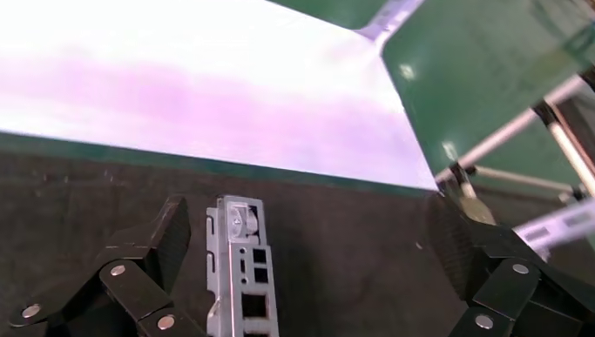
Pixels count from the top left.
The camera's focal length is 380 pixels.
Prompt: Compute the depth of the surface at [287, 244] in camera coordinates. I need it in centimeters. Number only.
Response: 26.3

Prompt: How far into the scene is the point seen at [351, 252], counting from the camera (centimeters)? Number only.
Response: 28.4

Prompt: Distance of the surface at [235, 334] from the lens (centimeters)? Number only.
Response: 19.0

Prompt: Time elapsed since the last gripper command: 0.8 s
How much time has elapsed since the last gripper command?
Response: 0.8 s

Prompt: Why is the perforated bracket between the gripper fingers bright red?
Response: It is not red; it is silver-grey.

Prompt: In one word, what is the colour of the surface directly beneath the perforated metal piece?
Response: Black

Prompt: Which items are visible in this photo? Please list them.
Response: Black gripper fingers, perforated metal bracket, white panel, metal bars

